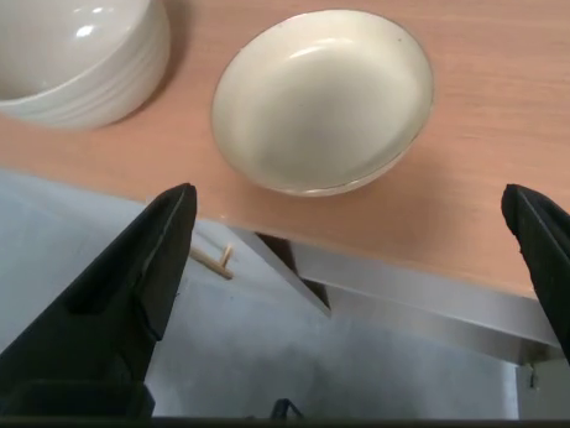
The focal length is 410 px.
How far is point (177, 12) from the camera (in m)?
0.41
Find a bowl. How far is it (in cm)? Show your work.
Position in the image: (325, 93)
Edges: (213, 103), (432, 103)
Apparent size = 432 − 213 = 219 px
True size ≈ 16.4 cm
Distance from the camera = focal length × true size ÷ apparent size = 410 × 16.4 ÷ 219 = 30.7 cm
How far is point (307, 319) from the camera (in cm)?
100.1
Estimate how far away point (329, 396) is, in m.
0.93
